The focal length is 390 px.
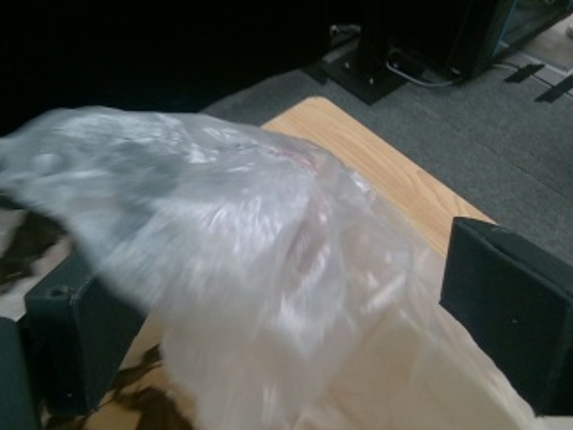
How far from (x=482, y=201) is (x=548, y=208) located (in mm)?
189

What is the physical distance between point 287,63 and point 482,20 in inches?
27.72

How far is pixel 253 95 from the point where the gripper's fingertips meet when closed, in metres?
1.536

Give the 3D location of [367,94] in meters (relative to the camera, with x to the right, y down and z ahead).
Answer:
(0.319, -0.477, 1.553)

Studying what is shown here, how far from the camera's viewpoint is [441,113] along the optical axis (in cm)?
148.7

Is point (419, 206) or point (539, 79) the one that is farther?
point (539, 79)

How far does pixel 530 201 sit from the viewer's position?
1.254 meters

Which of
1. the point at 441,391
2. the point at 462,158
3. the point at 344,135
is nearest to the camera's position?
the point at 441,391

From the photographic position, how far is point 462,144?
1399 millimetres

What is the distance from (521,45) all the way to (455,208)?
1.463 m

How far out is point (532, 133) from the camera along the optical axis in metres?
1.403

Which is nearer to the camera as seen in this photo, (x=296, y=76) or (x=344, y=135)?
(x=344, y=135)

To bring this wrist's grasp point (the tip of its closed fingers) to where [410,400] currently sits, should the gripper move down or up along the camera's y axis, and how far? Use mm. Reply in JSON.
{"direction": "down", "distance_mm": 169}

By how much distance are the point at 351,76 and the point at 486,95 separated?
1.691 ft

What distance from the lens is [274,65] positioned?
1558 mm

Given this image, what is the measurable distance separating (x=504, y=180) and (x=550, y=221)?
0.606ft

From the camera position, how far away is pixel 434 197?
19.48 inches

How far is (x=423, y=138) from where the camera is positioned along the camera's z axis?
1.427 m

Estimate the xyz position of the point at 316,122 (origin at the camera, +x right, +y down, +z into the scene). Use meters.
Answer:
(0.043, -0.138, 0.585)

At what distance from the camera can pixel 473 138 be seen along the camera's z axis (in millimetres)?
1409

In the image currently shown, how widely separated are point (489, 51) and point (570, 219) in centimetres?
65.5

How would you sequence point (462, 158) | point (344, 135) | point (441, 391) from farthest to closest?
point (462, 158), point (344, 135), point (441, 391)

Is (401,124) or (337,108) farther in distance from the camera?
(401,124)

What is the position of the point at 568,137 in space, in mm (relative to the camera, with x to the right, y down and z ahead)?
(969, -269, 1385)

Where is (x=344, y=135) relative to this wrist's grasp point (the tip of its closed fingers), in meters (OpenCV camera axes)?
(0.080, -0.121, 0.453)

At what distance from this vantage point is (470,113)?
1477mm
